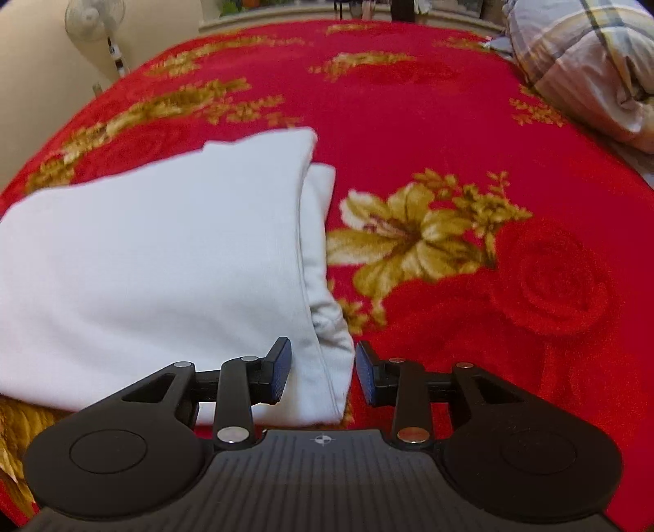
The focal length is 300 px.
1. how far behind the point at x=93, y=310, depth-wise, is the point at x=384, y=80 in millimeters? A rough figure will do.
324
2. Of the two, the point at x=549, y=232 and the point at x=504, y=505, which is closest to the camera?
point at x=504, y=505
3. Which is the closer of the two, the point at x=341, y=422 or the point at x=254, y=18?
point at x=341, y=422
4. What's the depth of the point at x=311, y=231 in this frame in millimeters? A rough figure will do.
219
